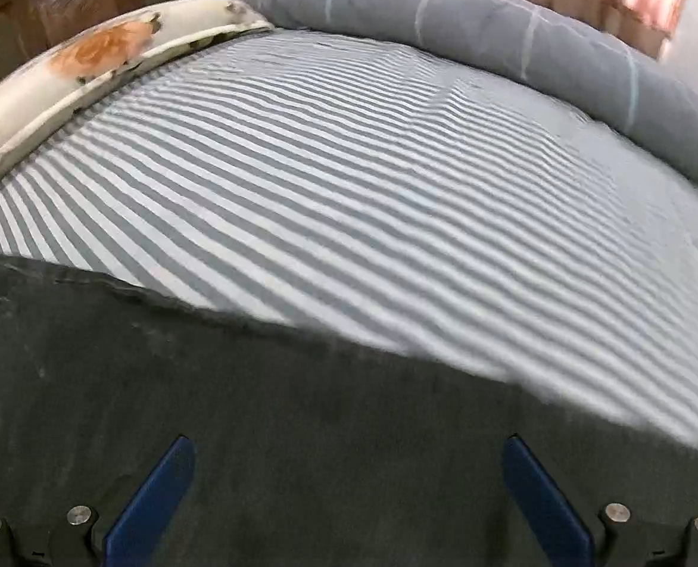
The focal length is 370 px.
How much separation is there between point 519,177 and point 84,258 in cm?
36.9

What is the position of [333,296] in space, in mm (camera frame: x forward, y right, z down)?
(207, -9, 7)

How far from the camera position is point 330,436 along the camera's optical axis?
15.7 cm

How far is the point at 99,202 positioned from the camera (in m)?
0.259

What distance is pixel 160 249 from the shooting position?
0.740ft

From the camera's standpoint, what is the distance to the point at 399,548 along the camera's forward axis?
12.5cm

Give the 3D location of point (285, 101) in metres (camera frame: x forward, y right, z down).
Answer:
(0.368, -0.070, -0.205)

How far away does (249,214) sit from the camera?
248 mm

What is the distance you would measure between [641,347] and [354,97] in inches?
14.70

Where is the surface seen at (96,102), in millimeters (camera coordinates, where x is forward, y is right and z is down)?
(413, -382, -294)

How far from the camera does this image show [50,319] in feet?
0.594

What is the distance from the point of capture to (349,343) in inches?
7.37

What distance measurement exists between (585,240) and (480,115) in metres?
0.206

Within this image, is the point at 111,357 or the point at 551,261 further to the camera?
the point at 551,261

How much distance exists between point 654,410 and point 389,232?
0.723 ft

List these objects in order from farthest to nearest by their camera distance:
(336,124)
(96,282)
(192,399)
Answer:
(336,124), (96,282), (192,399)

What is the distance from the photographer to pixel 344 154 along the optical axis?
0.982ft

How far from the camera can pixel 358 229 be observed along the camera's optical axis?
24.1cm

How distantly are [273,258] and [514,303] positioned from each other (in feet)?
0.501

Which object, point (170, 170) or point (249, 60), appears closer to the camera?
point (170, 170)

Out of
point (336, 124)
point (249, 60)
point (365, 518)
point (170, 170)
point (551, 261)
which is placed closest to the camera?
point (365, 518)

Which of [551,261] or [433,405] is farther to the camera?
[551,261]

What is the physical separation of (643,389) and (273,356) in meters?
0.237
